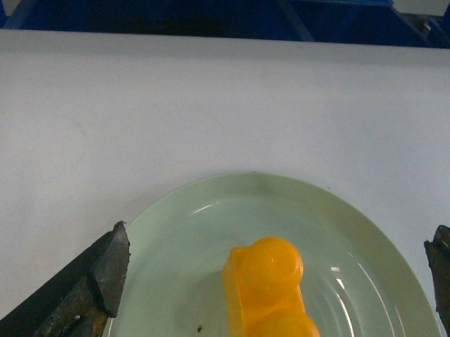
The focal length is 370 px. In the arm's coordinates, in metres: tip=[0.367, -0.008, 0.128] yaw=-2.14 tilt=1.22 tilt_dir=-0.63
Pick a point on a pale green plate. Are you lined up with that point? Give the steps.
Pale green plate: pixel (366, 303)
Where the gripper would land if lowered vertically: (245, 320)
Gap right in the image ≈ 0.077 m
Gap up in the image ≈ 0.024 m
Image right, in the arm's axes = (cos(yaw), sin(yaw)) = (cos(-2.14), sin(-2.14)) = (-0.539, -0.842)
Image up, in the arm's axes = (-sin(yaw), cos(yaw)) = (0.842, -0.539)
Move = gap right * image right + gap up * image up = 0.077 * (-0.539, -0.842) + 0.024 * (0.842, -0.539) = (-0.021, -0.078) m
Target = tip + move = (0.367, -0.008) + (-0.021, -0.078) = (0.346, -0.086) m
Distance to move = sqrt((-0.021)^2 + (-0.078)^2) = 0.081 m
Lined up (within 0.02 m)? 0.081 >= 0.02, so no
